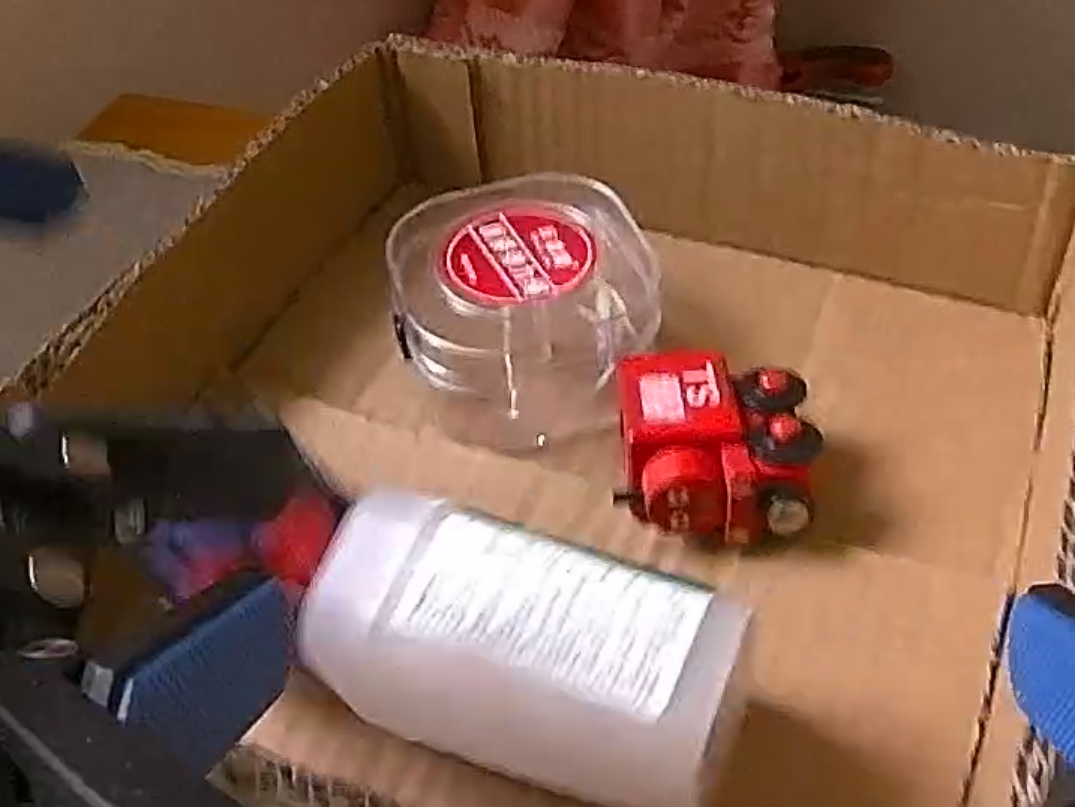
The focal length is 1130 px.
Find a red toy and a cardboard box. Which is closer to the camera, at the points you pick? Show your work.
Red toy: pixel (721, 452), depth: about 27.2 cm
Cardboard box: pixel (930, 276), depth: about 35.7 cm
Compare the depths: 27.2 < 35.7
Closer: red toy
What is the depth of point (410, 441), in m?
0.310
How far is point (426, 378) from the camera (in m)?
0.310
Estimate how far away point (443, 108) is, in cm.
37.8
